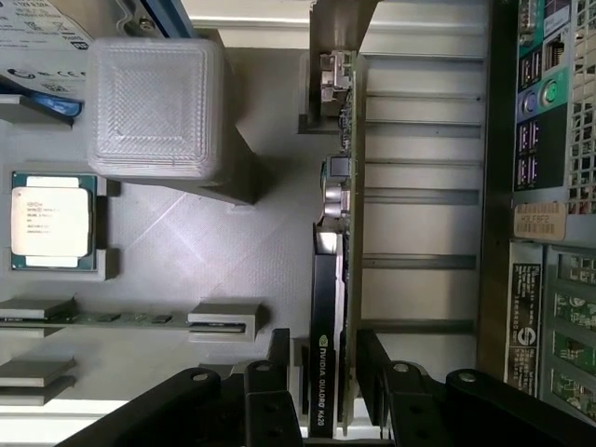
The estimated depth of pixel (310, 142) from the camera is 212mm.
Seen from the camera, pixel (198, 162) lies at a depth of 75mm.
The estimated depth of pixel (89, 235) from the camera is 198mm.
